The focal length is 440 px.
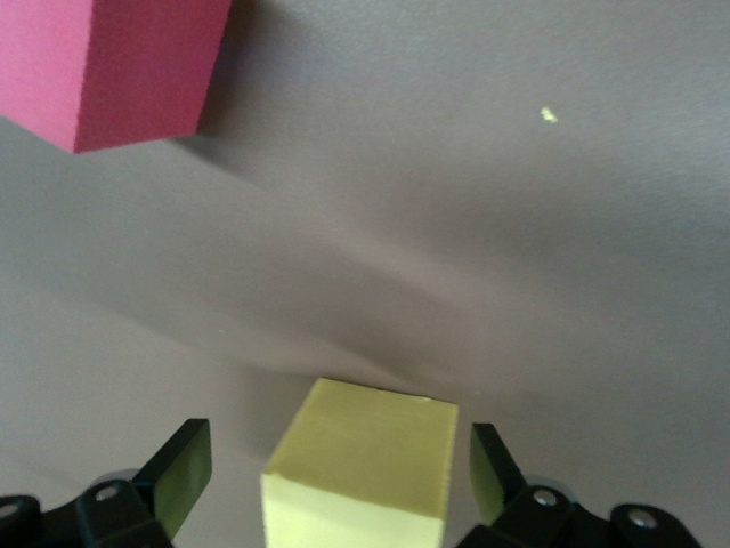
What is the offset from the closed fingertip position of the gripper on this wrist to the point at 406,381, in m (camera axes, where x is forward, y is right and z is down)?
(0.028, 0.027, -0.018)

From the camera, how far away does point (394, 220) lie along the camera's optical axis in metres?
0.17

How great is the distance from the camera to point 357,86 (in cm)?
15.0

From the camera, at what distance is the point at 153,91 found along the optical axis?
0.13 metres

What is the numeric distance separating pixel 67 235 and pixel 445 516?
0.734 ft

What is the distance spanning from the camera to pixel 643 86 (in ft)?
0.43

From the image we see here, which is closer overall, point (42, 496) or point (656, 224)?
point (656, 224)

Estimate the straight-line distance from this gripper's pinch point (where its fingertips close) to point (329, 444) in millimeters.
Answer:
5

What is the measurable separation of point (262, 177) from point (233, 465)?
0.16 m

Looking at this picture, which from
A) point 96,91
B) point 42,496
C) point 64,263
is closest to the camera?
point 96,91

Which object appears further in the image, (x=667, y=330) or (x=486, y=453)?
(x=667, y=330)

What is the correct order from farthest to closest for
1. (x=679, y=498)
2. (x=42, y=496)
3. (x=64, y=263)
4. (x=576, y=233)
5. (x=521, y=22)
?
(x=42, y=496)
(x=64, y=263)
(x=679, y=498)
(x=576, y=233)
(x=521, y=22)

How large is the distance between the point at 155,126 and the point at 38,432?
22.5 cm

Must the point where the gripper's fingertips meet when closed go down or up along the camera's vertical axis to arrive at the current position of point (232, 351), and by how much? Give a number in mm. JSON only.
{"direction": "up", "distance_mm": 29}

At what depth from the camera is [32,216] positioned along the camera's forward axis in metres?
0.20

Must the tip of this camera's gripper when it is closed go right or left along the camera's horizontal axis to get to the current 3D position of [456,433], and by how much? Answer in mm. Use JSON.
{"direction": "right", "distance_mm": 50}

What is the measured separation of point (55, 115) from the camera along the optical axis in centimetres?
11.1

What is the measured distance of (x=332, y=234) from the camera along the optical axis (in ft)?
0.57

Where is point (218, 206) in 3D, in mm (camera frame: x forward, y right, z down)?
(178, -61, -29)

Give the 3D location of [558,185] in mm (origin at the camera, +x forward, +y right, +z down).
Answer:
(148, 64, -31)

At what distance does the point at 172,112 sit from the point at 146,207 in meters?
0.05

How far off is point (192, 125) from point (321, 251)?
6.7cm

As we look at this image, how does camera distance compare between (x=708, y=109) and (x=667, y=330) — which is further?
(x=667, y=330)

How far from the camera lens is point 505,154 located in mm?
148

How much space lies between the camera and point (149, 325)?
0.692 feet

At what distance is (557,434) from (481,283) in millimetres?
76

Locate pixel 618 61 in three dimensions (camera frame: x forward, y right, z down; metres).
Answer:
(0.131, 0.075, -0.065)
